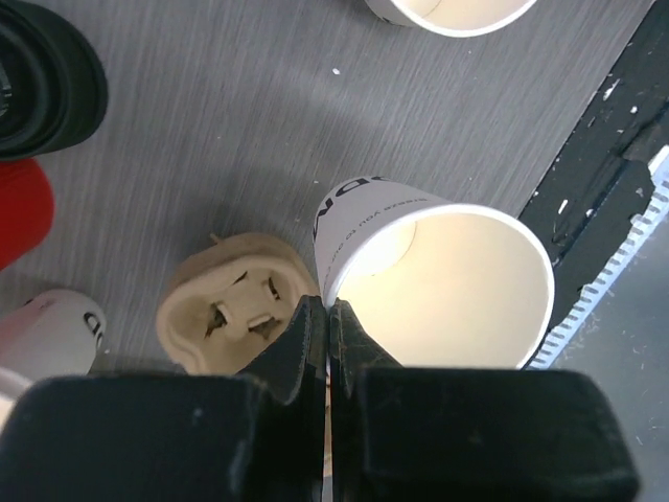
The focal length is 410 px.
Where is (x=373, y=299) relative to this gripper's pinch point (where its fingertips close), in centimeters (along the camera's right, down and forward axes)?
(2.4, 0.6, 7.0)

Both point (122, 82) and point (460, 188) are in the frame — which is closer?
point (122, 82)

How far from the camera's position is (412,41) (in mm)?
284

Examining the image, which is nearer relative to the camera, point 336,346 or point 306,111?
point 336,346

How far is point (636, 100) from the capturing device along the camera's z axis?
31.8cm

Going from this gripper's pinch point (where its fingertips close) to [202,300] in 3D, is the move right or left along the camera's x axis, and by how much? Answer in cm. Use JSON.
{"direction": "left", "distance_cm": 9.2}

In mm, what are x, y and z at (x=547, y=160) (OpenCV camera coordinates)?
(172, -75, 331)

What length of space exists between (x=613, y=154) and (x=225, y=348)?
1.146ft

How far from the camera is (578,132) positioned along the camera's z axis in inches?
12.77

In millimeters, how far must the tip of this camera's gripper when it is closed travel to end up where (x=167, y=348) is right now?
162

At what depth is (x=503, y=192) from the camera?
1.115 ft

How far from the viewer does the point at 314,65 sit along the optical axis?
0.932ft

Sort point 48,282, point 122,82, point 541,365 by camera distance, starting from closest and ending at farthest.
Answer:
point 122,82, point 48,282, point 541,365

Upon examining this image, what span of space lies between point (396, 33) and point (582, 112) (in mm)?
161

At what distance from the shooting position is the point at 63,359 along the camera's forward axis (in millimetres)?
274

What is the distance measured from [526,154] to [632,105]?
89 millimetres

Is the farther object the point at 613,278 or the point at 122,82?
the point at 613,278

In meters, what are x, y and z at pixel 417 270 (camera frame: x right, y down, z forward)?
(0.044, 0.009, 0.219)

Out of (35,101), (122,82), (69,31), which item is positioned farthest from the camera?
(122,82)

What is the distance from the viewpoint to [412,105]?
302 millimetres

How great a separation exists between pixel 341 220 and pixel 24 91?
0.619 feet

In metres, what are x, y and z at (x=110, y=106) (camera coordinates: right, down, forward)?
(-0.156, -0.102, 0.281)

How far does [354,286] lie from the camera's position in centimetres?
22.8

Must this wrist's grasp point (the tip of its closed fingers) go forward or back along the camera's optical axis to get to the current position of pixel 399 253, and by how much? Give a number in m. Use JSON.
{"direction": "forward", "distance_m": 0.081}

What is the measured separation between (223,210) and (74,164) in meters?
0.109

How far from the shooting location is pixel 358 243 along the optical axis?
134mm

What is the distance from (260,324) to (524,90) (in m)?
0.269
